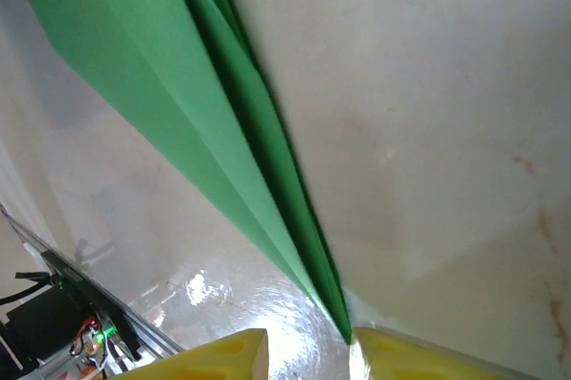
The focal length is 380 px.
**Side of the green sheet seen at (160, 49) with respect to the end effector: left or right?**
left

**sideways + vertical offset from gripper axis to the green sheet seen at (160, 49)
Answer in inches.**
left: 1.4 / up: 2.6

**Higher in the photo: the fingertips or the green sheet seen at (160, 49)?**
the green sheet seen at (160, 49)

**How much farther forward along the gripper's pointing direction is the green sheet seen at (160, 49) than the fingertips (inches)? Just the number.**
1.1

